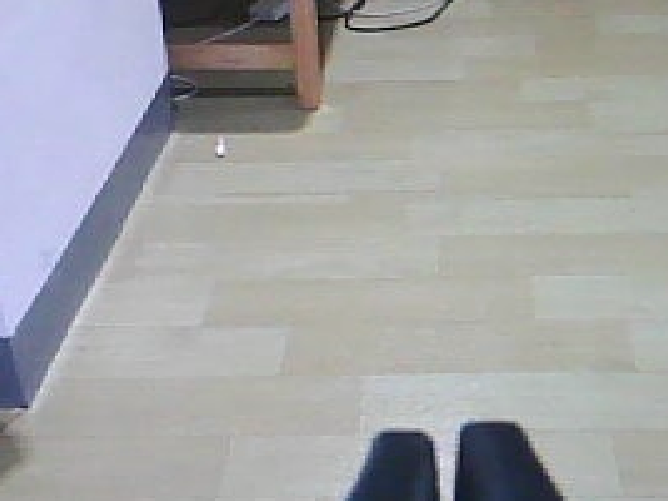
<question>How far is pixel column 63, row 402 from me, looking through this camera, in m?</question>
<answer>1.67 meters.</answer>
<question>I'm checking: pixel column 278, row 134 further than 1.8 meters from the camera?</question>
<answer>Yes.</answer>
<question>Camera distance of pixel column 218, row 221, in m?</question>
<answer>2.06 meters.</answer>
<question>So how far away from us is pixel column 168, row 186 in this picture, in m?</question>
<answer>2.18 meters.</answer>
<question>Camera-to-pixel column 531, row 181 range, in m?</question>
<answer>2.11 meters.</answer>
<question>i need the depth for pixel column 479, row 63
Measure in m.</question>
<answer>2.58 meters.</answer>
